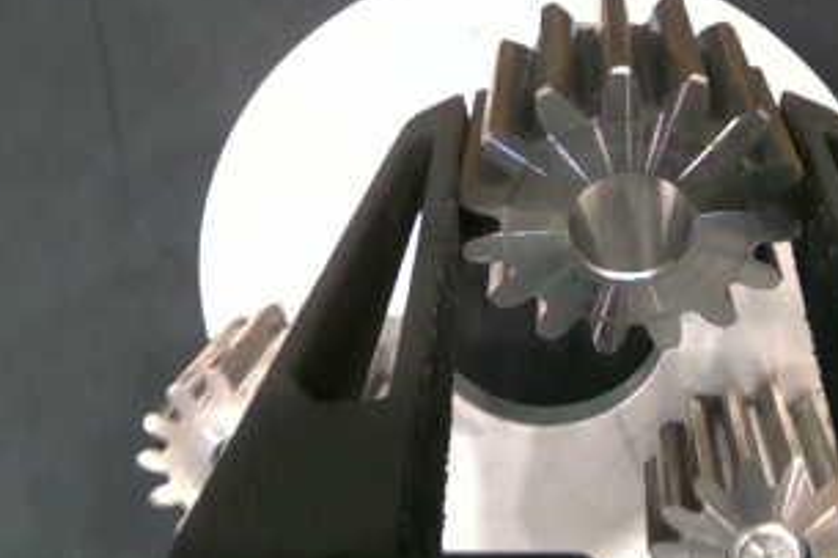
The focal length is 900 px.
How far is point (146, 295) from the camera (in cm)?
19.0
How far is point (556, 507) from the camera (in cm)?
18.8
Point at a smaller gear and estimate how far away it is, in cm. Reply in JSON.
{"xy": [754, 540], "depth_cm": 15.2}
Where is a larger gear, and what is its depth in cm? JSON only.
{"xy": [630, 169], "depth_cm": 10.5}
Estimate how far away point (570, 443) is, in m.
0.184
